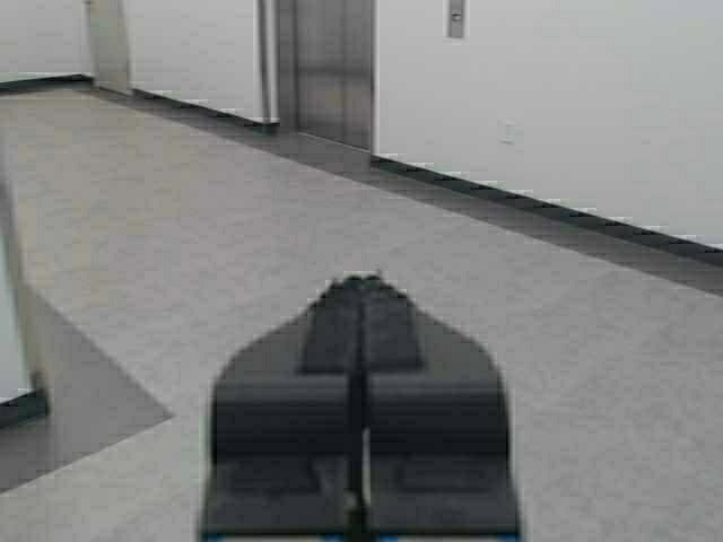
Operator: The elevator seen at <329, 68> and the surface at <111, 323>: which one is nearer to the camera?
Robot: The surface at <111, 323>.
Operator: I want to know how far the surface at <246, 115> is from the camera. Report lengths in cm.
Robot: 533 centimeters.
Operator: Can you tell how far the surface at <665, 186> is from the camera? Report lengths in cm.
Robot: 306 centimeters.
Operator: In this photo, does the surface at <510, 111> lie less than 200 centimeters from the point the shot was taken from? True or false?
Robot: False.
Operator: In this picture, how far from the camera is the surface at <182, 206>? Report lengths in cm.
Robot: 363 centimeters.
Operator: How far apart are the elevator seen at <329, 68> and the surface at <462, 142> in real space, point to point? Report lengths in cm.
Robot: 144 centimeters.
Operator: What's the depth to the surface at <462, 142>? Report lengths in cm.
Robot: 383 centimeters.
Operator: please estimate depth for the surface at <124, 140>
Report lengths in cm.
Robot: 496 centimeters.
